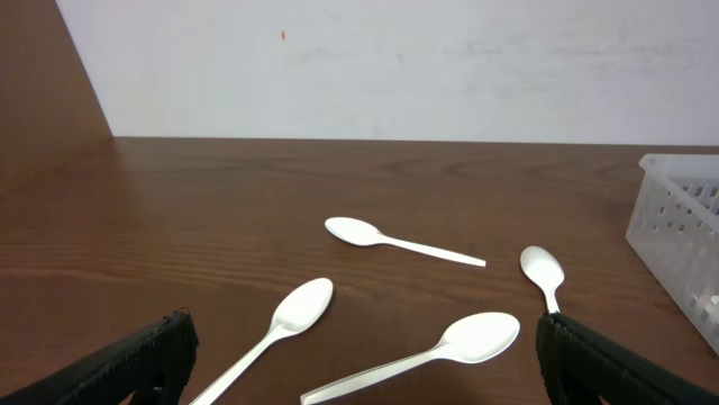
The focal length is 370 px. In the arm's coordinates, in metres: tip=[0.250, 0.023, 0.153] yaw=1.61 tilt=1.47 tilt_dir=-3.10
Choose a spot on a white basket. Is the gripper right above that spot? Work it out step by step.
White basket: pixel (672, 231)
Where the gripper would land: below the image
Offset right in the image ≈ 0.257 m
Offset up in the image ≈ 0.180 m
Image right, in the arm's axes = (cos(yaw), sin(yaw)) = (cos(1.61), sin(1.61)) = (-0.039, 0.999)
Image up, in the arm's axes = (-sin(yaw), cos(yaw)) = (-0.999, -0.039)
Move = offset right * image right + offset up * image up = 0.257 * (-0.039, 0.999) + 0.180 * (-0.999, -0.039) = (-0.190, 0.250) m
Goal = tip + move = (0.250, 0.023) + (-0.190, 0.250) = (0.060, 0.273) m
Length of the move = sqrt((-0.190)^2 + 0.250^2) = 0.314 m
Lined up (within 0.02 m)? 0.314 >= 0.02, so no
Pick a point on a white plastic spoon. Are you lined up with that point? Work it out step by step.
White plastic spoon: pixel (300, 308)
Where the gripper would land: below the image
Offset right in the image ≈ -0.053 m
Offset up in the image ≈ 0.148 m
Image right, in the arm's axes = (cos(yaw), sin(yaw)) = (cos(1.61), sin(1.61)) = (-0.039, 0.999)
Image up, in the arm's axes = (-sin(yaw), cos(yaw)) = (-0.999, -0.039)
Move = offset right * image right + offset up * image up = -0.053 * (-0.039, 0.999) + 0.148 * (-0.999, -0.039) = (-0.146, -0.059) m
Goal = tip + move = (0.250, 0.023) + (-0.146, -0.059) = (0.104, -0.036) m
Length of the move = sqrt((-0.146)^2 + (-0.059)^2) = 0.157 m
Lined up (within 0.02 m)? 0.157 >= 0.02, so no
